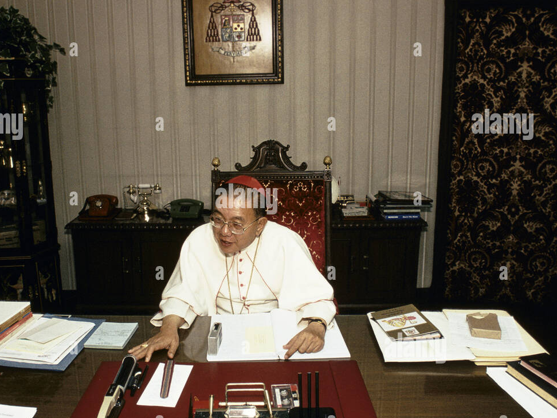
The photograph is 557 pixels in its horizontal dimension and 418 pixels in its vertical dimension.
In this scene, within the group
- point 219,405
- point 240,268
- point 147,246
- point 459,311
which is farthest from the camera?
point 147,246

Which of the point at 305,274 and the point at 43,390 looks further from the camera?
the point at 305,274

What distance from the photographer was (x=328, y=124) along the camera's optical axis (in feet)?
13.0

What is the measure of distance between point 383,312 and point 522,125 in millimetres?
2887

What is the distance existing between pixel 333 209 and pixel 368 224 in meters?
0.30

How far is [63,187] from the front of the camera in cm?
396

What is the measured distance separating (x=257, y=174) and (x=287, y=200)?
0.78ft

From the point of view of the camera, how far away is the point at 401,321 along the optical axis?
1.72 metres

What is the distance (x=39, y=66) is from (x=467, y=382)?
3238mm

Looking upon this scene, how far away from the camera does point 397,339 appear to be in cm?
161

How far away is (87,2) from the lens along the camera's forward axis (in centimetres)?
375

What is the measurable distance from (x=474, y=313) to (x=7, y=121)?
123 inches

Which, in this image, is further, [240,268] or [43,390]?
[240,268]

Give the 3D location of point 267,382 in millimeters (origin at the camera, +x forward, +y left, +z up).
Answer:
(1381, 33, -499)

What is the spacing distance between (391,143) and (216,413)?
3187mm

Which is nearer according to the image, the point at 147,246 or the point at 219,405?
the point at 219,405

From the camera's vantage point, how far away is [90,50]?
3.81 m

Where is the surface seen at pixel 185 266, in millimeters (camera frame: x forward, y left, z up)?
(2145, 414, -256)

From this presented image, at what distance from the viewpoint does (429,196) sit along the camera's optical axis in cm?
410

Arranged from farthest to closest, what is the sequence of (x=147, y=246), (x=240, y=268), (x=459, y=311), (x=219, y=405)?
(x=147, y=246), (x=240, y=268), (x=459, y=311), (x=219, y=405)

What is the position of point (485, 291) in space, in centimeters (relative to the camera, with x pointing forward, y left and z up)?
(420, -173, -70)

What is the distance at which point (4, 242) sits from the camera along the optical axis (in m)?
3.38

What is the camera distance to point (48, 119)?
387 cm
